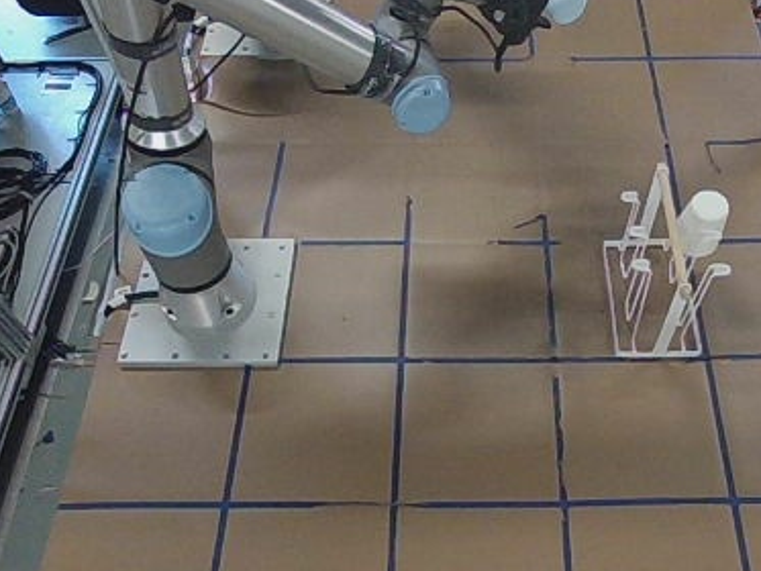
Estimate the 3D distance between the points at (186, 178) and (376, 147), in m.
0.460
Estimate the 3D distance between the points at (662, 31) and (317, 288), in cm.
93.8
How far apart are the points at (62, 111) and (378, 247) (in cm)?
176.4
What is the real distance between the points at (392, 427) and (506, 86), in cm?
78.5
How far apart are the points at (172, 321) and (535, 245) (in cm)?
60.9
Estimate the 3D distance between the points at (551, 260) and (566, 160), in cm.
24.2
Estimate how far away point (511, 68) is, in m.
1.529
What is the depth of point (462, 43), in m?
1.566
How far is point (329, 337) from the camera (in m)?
1.207
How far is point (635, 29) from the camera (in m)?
1.579
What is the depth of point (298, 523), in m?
1.051
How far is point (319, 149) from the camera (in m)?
1.412
